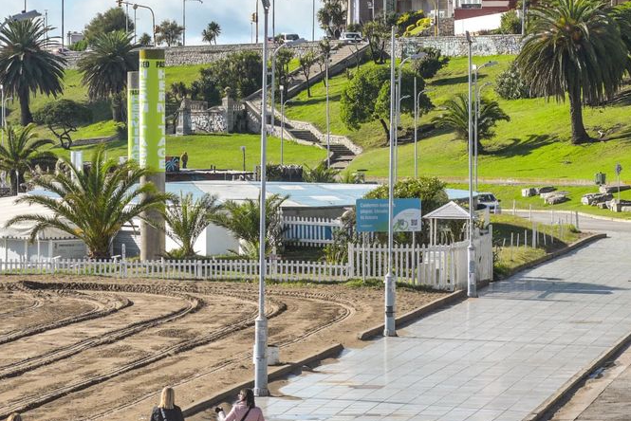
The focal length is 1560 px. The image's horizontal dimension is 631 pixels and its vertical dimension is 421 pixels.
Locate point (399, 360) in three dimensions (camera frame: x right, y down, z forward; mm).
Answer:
(1998, 3562, 36839)

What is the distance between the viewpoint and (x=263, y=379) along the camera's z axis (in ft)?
106

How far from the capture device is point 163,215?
5724cm

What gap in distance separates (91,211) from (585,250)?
20093 millimetres

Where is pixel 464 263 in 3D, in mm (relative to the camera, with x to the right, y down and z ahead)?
(4826, 1714, 50670)

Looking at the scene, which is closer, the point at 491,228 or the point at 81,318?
the point at 81,318

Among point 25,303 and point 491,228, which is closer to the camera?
point 25,303

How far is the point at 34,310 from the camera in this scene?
1828 inches

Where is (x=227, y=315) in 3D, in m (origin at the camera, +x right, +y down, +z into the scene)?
(-2.54, 3.02, 44.73)

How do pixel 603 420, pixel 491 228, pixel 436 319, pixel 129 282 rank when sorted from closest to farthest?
pixel 603 420, pixel 436 319, pixel 129 282, pixel 491 228

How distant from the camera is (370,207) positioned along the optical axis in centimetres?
5056

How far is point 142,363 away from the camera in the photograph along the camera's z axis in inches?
1433

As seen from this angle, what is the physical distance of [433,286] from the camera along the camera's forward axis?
4994 centimetres

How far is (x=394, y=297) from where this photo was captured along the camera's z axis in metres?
40.5

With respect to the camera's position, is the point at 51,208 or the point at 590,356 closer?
the point at 590,356

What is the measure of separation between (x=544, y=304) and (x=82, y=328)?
46.5ft

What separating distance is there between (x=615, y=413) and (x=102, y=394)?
1058 centimetres

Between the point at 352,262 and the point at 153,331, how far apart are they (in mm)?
11355

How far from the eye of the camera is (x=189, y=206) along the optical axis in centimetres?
5872

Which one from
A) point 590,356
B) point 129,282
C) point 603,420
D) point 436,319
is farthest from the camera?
point 129,282

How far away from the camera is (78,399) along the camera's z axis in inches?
1263

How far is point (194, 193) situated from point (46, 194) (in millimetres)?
8141

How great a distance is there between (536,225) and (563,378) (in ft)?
117
